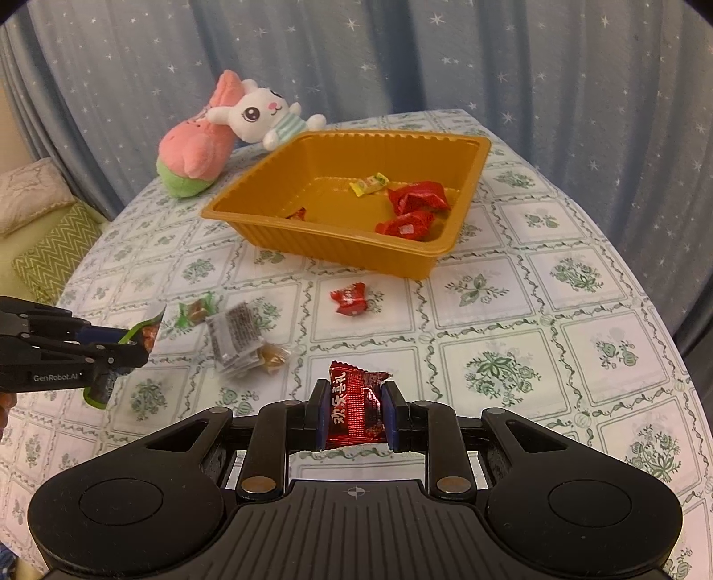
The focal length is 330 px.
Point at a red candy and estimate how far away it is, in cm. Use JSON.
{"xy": [352, 300], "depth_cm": 27.1}
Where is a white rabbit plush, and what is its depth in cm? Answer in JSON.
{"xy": [261, 115], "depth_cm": 47.3}
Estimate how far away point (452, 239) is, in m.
0.228
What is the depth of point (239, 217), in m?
0.307
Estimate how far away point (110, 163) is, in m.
1.003
